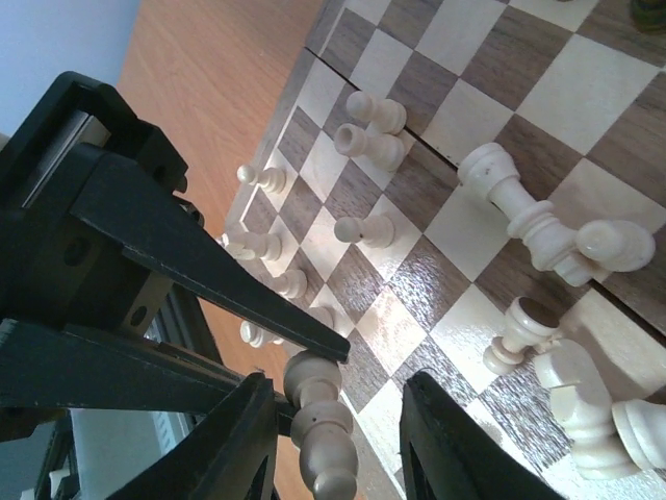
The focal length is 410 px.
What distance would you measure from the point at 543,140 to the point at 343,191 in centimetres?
9.9

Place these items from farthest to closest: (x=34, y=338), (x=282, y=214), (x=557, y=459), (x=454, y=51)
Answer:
(x=282, y=214) > (x=454, y=51) > (x=557, y=459) > (x=34, y=338)

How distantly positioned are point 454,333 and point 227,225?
196mm

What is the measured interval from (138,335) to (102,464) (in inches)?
22.87

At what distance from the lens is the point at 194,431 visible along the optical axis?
63 mm

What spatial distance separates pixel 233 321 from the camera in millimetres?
335

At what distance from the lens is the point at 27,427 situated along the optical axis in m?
0.120

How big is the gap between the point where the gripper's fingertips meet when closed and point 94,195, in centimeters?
7.5

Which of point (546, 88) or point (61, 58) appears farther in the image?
point (61, 58)

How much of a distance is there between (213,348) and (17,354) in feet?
0.926

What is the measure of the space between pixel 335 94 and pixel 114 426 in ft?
1.790

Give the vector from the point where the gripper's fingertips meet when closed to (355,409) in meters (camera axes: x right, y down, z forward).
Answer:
(0.010, 0.045, 0.105)

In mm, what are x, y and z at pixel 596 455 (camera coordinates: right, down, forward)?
(73, 57, 112)

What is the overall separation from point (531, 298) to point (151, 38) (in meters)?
0.572

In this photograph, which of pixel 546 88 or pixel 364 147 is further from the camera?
pixel 364 147

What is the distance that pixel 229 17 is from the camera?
0.371m

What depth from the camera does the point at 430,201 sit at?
173 millimetres

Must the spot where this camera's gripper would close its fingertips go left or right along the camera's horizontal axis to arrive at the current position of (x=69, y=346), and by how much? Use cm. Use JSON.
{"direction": "left", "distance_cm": 6.0}

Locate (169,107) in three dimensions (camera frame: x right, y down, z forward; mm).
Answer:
(-189, -163, 466)

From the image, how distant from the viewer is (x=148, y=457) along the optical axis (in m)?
0.455

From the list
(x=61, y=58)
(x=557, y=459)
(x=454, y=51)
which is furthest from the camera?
(x=61, y=58)

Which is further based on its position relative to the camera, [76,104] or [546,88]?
[546,88]

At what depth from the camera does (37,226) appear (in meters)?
0.095

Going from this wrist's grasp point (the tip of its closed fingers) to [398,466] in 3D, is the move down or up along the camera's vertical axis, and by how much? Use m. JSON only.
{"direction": "down", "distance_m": 0.063}

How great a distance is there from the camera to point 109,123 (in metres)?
0.118

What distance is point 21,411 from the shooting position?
0.387ft

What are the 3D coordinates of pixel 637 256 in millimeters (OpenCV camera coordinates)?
(85, 2, 112)
